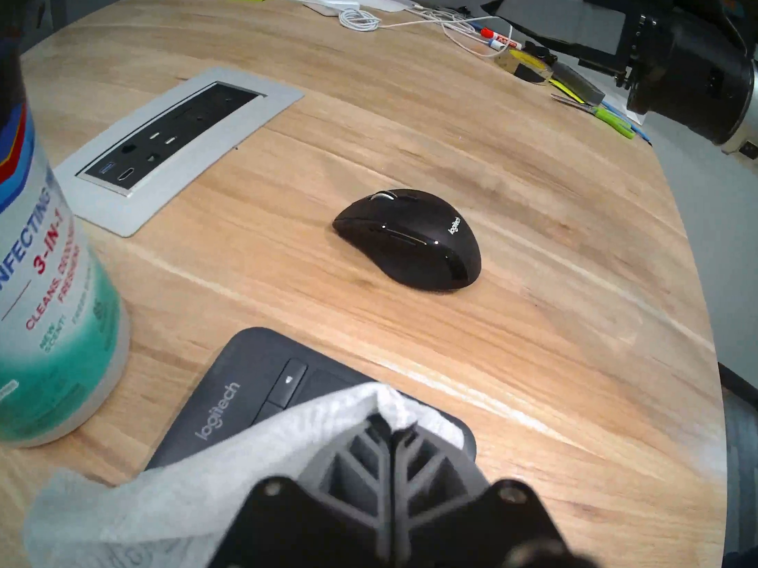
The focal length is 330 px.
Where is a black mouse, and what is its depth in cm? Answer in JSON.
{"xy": [411, 239], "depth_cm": 20.6}
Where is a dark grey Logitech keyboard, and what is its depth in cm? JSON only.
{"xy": [236, 393], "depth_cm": 14.9}
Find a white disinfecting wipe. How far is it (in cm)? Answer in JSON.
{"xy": [169, 514], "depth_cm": 11.3}
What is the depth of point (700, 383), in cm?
26.6
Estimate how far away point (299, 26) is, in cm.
44.3
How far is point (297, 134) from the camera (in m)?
0.29
